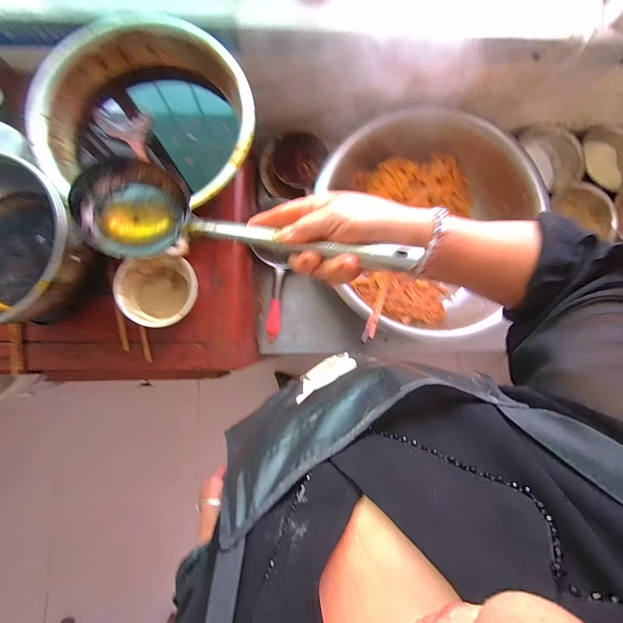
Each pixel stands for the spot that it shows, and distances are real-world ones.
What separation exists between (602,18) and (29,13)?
1.035 meters

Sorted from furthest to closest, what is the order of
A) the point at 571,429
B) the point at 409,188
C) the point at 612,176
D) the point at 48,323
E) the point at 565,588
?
the point at 612,176 > the point at 409,188 > the point at 48,323 > the point at 571,429 > the point at 565,588

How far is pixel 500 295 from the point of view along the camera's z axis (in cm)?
30.0

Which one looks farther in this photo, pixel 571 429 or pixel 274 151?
pixel 274 151

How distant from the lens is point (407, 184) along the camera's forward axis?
0.787 meters

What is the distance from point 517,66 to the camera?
0.645 meters

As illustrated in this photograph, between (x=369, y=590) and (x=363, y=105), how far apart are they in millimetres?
661

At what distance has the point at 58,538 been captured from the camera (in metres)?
1.394

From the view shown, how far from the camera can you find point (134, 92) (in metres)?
0.969

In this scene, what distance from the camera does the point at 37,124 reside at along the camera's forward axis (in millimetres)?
496

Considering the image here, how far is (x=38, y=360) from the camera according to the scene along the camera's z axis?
1.921 feet

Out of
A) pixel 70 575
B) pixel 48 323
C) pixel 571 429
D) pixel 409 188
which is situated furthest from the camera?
pixel 70 575

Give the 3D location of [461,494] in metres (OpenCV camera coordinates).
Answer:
(0.087, 0.106, 0.178)

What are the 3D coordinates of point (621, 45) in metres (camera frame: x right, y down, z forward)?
(0.596, -0.512, 0.590)

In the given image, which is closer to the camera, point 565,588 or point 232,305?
point 565,588

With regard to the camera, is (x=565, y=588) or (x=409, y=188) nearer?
(x=565, y=588)

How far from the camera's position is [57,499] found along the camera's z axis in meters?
1.428

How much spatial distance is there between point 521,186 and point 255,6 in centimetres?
67.5

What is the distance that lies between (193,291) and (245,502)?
1.231 ft

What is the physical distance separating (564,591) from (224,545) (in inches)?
8.42

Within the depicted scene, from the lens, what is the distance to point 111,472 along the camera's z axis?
1544mm

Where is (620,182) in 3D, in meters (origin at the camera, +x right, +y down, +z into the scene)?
(0.868, -0.362, 0.862)

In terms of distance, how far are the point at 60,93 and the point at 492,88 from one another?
0.876m
